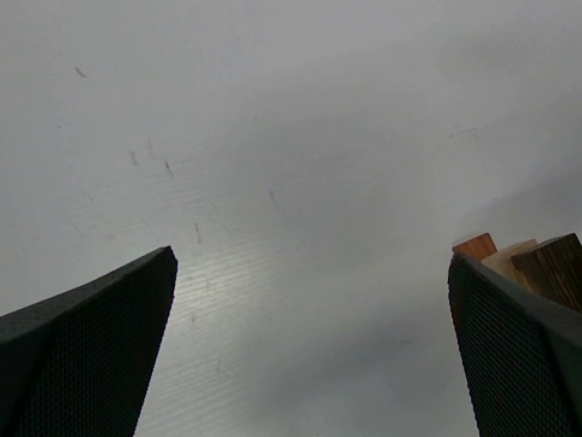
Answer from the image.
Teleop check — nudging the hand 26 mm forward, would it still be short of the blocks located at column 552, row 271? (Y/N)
Y

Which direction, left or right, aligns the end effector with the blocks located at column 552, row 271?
right

